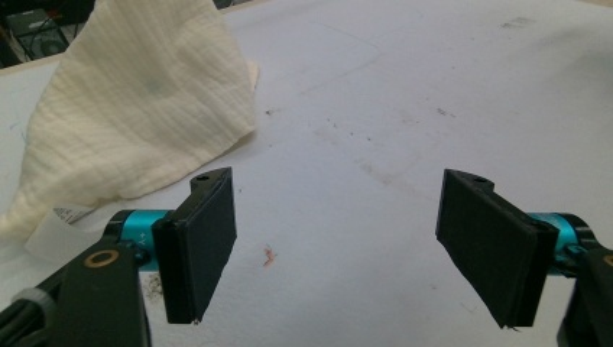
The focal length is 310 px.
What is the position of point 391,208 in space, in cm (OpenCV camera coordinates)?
(5.3, 2.2, 19.6)

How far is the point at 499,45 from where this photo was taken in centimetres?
35.5

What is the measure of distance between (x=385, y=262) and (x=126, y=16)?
0.224 meters

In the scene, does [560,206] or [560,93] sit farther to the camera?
[560,93]

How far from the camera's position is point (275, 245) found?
0.591ft

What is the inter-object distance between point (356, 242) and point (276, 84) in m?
0.185

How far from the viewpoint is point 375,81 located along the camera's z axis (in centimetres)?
30.4

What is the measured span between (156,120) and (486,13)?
443 mm

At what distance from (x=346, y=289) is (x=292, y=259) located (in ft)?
0.108

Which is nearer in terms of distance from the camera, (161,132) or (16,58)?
(161,132)

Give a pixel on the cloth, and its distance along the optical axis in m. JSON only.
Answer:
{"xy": [136, 109], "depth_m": 0.222}

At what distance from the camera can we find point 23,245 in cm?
18.4

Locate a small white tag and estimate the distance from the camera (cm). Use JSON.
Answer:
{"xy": [62, 220], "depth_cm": 18.5}

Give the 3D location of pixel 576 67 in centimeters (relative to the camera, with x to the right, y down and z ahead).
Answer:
(27.3, -10.8, 31.6)

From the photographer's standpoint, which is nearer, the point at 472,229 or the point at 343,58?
the point at 472,229

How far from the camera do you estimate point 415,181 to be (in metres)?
0.212

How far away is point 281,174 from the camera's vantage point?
0.219 meters

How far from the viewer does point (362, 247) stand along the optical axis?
17.7 cm

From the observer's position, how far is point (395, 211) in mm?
195
